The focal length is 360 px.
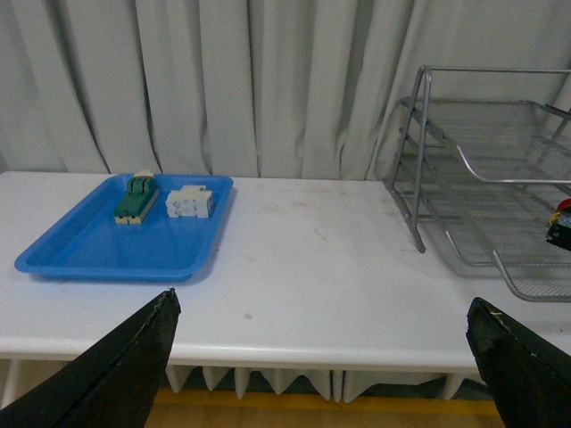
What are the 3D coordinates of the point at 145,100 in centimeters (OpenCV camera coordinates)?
(-28.0, -23.9, 71.1)

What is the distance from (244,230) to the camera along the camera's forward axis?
62.5cm

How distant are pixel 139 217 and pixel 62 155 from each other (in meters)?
0.310

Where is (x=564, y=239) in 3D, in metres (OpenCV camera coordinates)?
(0.336, 0.024, 0.425)

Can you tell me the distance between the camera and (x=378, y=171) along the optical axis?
2.597 ft

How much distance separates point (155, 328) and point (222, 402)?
1.067 m

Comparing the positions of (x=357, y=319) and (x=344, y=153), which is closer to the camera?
(x=357, y=319)

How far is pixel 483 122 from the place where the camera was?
0.669 m

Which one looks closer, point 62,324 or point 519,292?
point 519,292

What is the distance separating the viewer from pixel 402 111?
69.4 cm

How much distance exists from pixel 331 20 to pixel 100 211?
1.771 ft

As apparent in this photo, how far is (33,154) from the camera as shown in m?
0.797

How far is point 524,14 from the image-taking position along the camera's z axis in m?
0.590

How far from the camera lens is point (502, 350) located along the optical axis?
8.5cm

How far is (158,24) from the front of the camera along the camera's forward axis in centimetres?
62.0

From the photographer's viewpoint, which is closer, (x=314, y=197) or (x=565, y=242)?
(x=565, y=242)

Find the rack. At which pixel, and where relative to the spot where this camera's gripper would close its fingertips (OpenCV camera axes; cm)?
[464,160], offset (21.8, -9.6, 34.7)

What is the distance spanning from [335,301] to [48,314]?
36.9cm
